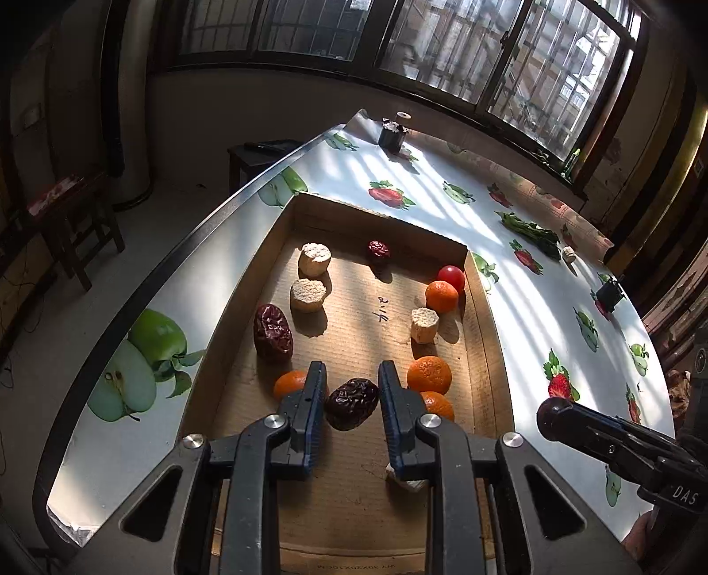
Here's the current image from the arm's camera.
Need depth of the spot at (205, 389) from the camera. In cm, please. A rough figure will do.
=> 14
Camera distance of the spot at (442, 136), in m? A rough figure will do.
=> 1.08
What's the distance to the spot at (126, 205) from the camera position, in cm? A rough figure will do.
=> 122
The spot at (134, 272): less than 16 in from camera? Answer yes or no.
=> no
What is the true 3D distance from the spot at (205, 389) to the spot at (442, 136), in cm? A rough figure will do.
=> 135
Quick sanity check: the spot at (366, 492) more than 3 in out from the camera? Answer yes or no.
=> yes
